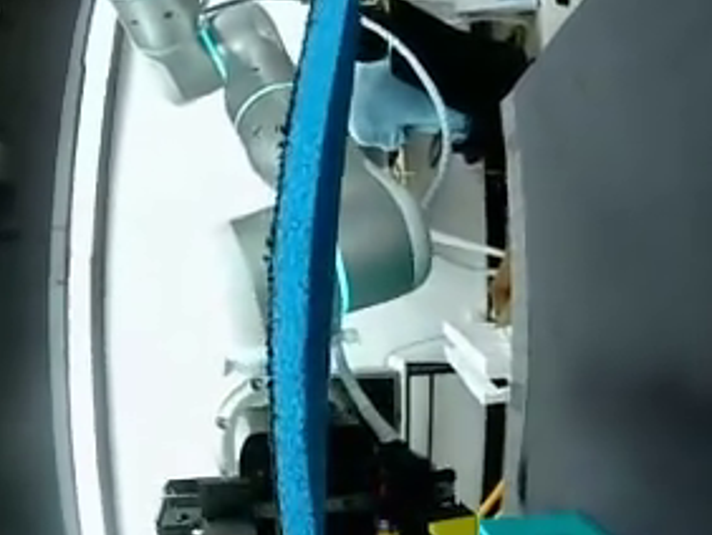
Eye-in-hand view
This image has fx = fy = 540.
Q: Estimate depth: the spot at (167, 273). Answer in feet.
A: Its depth is about 10.1 feet.
Q: What is the true 3D distance from the spot at (541, 157) to the spot at (99, 508) in feet?
A: About 9.9 feet.
Q: Work out how far the spot at (26, 258) is from the camera's viewpoint. Answer in feet.
A: It's 8.9 feet away.
Q: Straight-line distance, the spot at (36, 460) to the spot at (167, 273) in feet?
A: Straight line: 4.5 feet.
Q: What's the straight distance from the spot at (536, 16) over to the spot at (564, 523) in feet?
A: It's about 9.0 feet.
Q: 12 feet: is the spot at (536, 16) farther than that from the camera? (yes/no)
A: No.
Q: How far into the scene is the spot at (99, 508), counting from the camera in feet?
A: It's about 8.7 feet away.
Q: does the spot at (541, 157) sit further than 4 feet away from the lens
(yes/no)
A: No.
